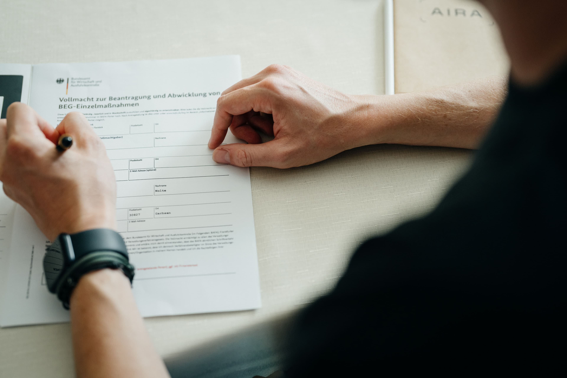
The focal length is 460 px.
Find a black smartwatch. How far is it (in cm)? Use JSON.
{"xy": [83, 259], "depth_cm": 34.4}
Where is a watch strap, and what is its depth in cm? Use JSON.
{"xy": [88, 267], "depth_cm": 34.3}
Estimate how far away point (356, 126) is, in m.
0.448
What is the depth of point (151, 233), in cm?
39.9
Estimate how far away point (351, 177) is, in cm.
44.5
